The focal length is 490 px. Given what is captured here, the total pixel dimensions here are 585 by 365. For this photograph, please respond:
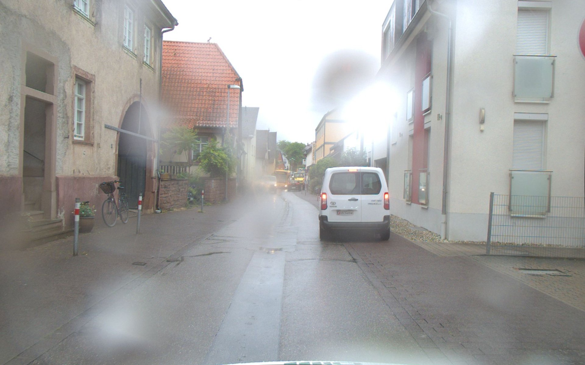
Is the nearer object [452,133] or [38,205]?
[38,205]

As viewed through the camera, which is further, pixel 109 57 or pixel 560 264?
pixel 109 57

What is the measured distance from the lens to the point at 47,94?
35.3ft

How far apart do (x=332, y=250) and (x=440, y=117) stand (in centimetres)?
527

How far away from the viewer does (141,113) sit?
1774 centimetres

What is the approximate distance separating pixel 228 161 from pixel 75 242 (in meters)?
18.2

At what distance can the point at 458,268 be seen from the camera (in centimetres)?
847

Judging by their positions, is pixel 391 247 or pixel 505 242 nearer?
pixel 391 247

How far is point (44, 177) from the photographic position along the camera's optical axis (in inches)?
410

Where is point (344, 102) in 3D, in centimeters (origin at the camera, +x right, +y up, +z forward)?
(605, 948, 6366)

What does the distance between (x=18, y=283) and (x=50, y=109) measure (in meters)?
5.24

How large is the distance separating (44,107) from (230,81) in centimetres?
2103

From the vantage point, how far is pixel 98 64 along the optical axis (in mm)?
12913

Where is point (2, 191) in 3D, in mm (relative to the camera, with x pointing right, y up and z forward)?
(-5057, -202, 8436)

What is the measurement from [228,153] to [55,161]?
17201 mm

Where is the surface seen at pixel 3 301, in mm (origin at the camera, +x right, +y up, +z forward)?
(-3262, -1294, 5456)

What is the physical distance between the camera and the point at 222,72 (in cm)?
3191

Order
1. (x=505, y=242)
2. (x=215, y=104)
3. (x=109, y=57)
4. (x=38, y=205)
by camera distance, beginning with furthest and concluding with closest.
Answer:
(x=215, y=104) > (x=109, y=57) > (x=505, y=242) > (x=38, y=205)

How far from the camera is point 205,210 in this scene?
70.8 ft

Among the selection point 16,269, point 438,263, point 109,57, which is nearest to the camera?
point 16,269

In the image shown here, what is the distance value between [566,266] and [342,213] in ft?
16.3

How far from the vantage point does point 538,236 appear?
12819 mm

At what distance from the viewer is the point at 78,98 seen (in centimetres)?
1226
